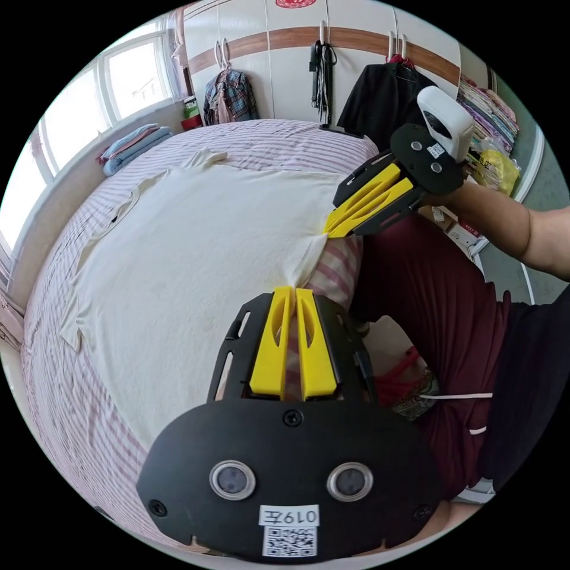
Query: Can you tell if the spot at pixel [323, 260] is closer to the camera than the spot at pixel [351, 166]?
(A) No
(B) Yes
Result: B
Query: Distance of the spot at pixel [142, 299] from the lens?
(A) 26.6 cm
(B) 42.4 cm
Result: A
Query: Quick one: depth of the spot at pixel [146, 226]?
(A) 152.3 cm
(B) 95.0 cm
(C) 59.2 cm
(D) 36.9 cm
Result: D
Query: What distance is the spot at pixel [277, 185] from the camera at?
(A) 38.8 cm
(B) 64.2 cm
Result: A
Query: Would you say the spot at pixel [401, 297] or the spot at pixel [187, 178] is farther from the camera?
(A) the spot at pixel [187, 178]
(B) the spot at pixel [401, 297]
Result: A
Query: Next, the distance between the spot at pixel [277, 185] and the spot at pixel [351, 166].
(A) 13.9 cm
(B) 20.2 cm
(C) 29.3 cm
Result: C
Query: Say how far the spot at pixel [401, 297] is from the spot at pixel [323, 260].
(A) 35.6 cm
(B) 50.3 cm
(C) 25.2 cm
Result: C
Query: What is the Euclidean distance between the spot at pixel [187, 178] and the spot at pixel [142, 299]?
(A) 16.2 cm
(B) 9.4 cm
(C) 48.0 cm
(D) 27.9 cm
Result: C
